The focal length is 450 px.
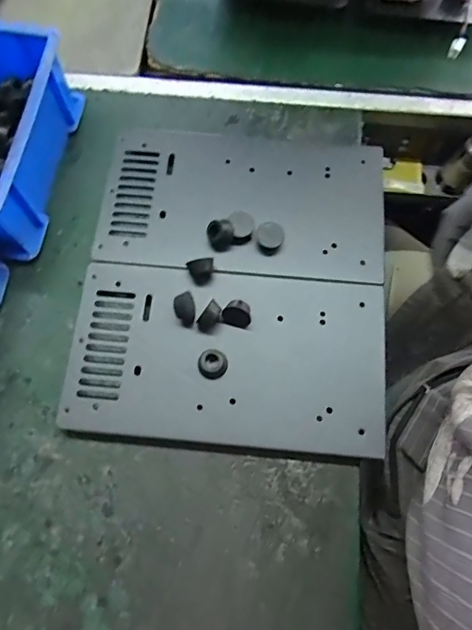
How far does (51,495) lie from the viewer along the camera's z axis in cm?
36.6

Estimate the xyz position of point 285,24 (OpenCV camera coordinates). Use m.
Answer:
(0.055, -0.322, 0.501)

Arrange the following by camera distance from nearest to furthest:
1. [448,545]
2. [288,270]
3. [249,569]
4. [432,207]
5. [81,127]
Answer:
1. [448,545]
2. [249,569]
3. [288,270]
4. [81,127]
5. [432,207]

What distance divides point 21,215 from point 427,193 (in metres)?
0.441

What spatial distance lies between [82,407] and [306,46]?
453 millimetres

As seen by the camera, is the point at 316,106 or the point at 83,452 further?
the point at 316,106

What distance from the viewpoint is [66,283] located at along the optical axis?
42.4 cm

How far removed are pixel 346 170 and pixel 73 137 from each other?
0.931 feet

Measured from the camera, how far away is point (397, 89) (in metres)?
0.493

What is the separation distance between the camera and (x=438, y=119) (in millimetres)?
496

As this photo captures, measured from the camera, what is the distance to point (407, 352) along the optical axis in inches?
22.77

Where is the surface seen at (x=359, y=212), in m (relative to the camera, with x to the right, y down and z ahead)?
(0.119, -0.098, 0.433)

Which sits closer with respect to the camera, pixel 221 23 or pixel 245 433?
pixel 245 433

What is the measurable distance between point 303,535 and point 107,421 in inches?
7.12

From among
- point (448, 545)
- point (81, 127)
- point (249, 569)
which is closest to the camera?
point (448, 545)

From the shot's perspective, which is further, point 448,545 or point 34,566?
point 34,566

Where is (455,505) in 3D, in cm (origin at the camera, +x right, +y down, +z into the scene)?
(14.1, 12.2, 29.0)

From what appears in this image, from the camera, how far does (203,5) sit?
1.668ft

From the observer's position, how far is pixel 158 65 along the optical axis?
50.2 centimetres

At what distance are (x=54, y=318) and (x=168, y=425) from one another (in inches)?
5.77

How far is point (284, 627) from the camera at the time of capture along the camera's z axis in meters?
0.335

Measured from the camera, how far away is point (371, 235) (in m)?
0.425

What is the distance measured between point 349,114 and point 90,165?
0.281m
